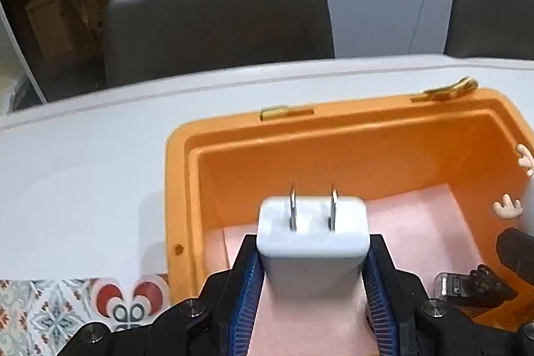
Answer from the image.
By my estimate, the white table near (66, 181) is 36cm from the camera.
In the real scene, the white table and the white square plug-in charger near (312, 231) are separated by 41cm, point to point.
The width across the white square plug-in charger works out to 3cm.
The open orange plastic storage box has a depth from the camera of 22cm.
